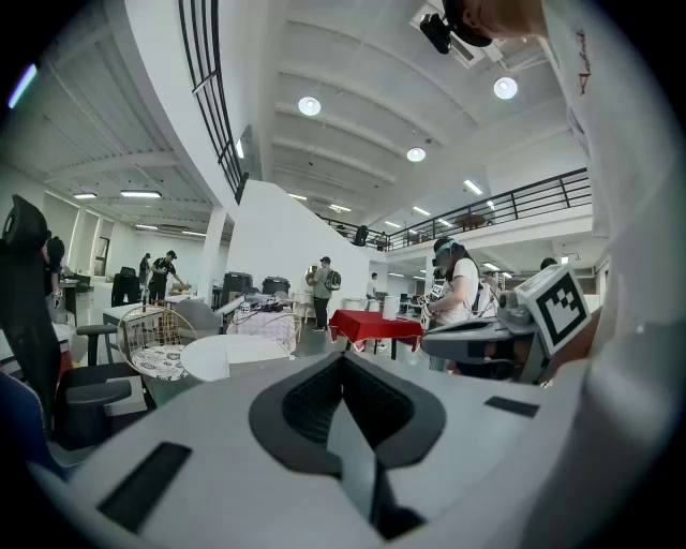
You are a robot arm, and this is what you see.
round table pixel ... (x=232, y=352)
